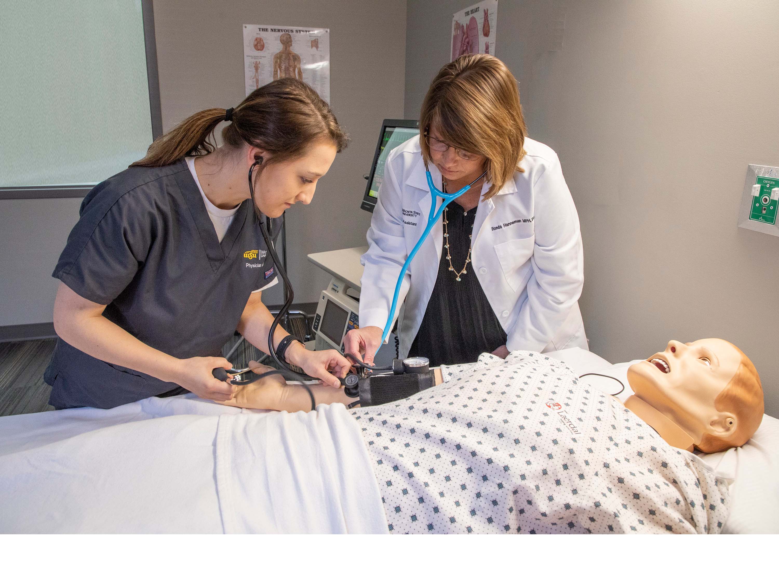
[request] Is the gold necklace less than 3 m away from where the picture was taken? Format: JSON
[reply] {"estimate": true}
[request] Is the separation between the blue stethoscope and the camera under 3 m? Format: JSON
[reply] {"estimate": true}
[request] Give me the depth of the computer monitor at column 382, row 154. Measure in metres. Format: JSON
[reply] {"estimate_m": 2.10}
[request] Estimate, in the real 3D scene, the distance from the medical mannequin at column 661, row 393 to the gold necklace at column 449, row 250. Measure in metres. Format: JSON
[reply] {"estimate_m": 0.51}
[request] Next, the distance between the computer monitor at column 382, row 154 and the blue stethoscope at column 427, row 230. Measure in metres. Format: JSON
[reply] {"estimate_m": 0.83}
